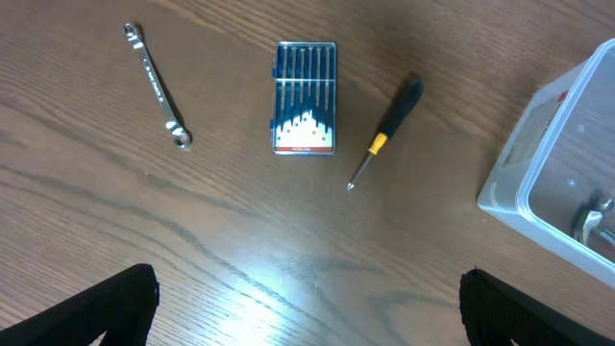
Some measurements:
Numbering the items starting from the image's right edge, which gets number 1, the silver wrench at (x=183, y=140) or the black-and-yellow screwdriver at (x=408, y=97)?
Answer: the black-and-yellow screwdriver
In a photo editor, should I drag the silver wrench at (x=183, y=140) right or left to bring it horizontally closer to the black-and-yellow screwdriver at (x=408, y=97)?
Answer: right
